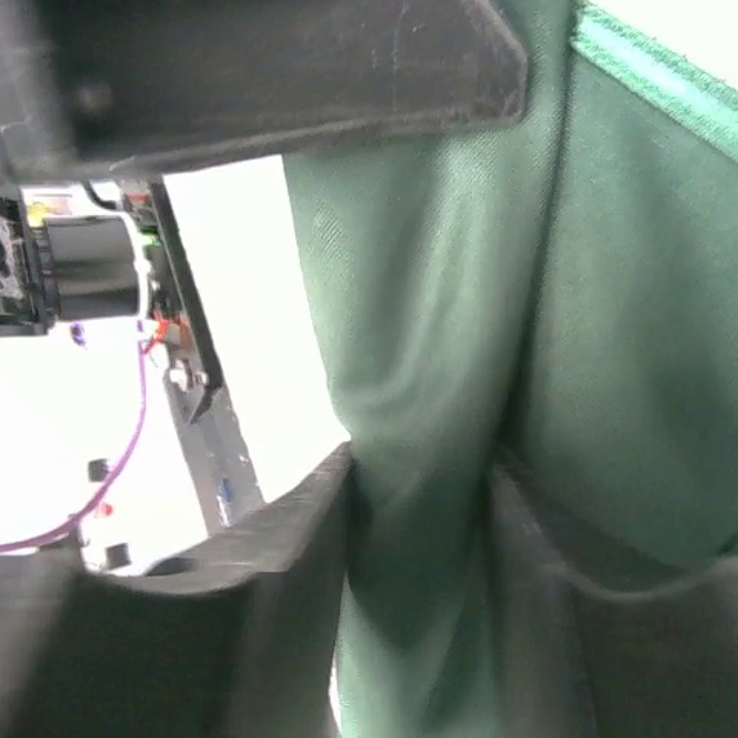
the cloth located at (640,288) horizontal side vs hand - Right
